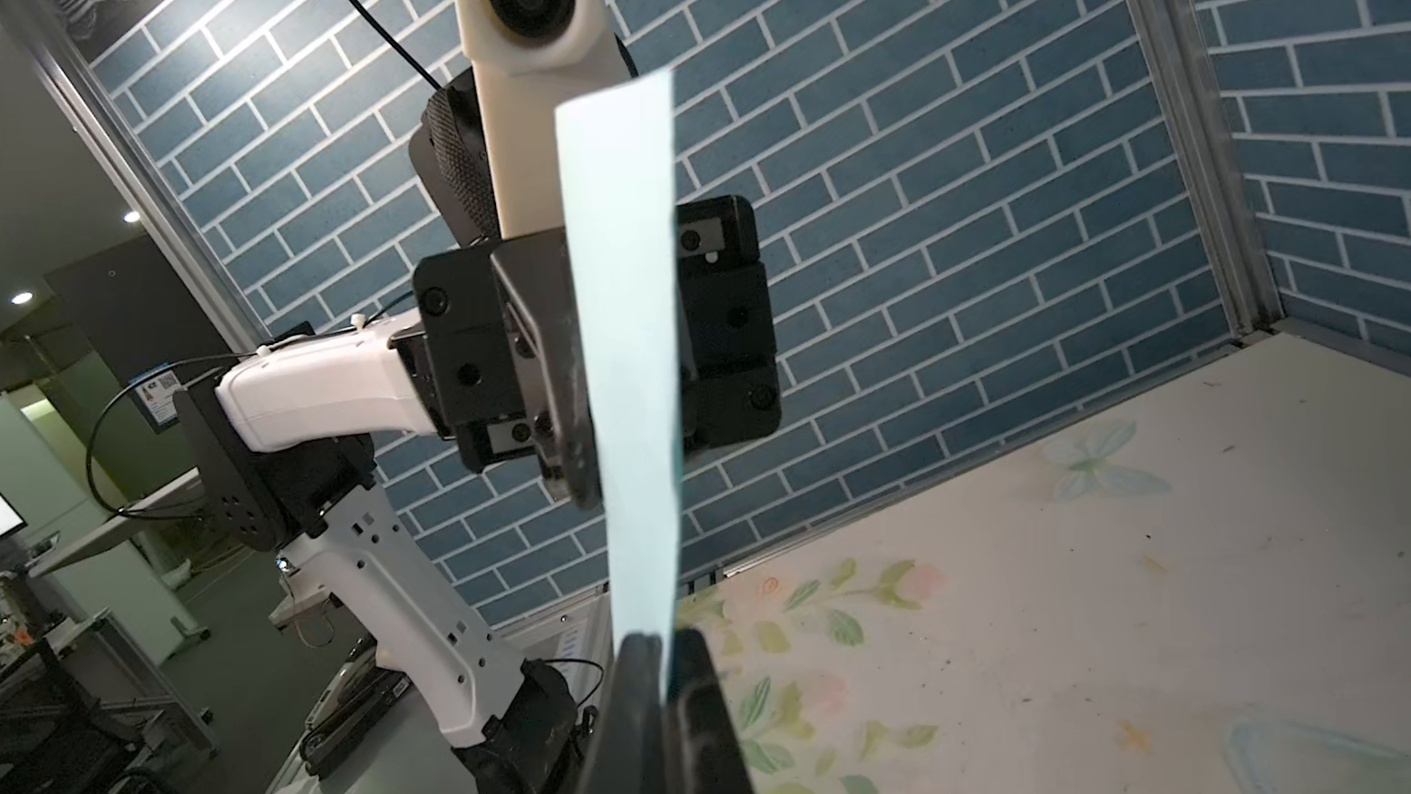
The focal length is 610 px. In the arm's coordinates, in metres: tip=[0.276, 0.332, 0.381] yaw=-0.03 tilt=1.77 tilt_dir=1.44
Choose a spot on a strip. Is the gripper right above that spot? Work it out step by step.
Strip: pixel (621, 308)
Spot straight below the gripper: (652, 656)
Offset right in the image: about 0.020 m (measured in the arm's xy plane; from this camera angle, the point appears left of the landing spot)
Offset up in the image: about -0.003 m
Image right, in the arm's axes = (cos(yaw), sin(yaw)) = (cos(-0.03), sin(-0.03)) = (1.000, -0.030)
Image up, in the arm's axes = (-sin(yaw), cos(yaw)) = (0.030, 1.000)
Move = offset right * image right + offset up * image up = 0.020 * (1.000, -0.030) + (-0.003) * (0.030, 1.000) = (0.020, -0.004) m
New position = tip + move = (0.276, 0.332) + (0.020, -0.004) = (0.296, 0.328) m
Distance to move = sqrt(0.020^2 + (-0.004)^2) = 0.02040 m
Lined up (within 0.02 m)? 0.02040 >= 0.02, so no
